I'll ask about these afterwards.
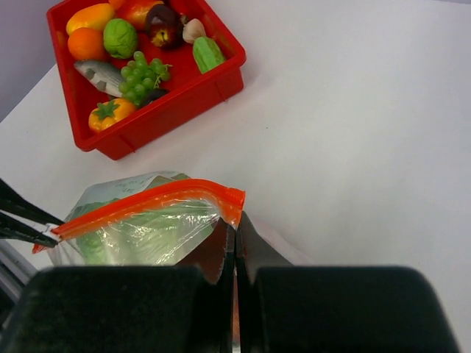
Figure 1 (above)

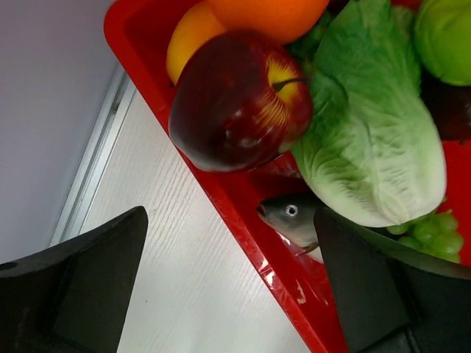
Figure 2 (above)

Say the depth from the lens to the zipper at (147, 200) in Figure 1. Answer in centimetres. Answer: 17.5
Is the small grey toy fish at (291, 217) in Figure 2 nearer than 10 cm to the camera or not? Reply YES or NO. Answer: NO
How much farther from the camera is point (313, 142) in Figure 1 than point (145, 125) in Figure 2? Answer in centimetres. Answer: 14.6
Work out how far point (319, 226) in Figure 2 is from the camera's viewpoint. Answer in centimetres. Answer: 14.7
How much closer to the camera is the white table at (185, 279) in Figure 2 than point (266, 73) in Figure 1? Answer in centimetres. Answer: 19.4
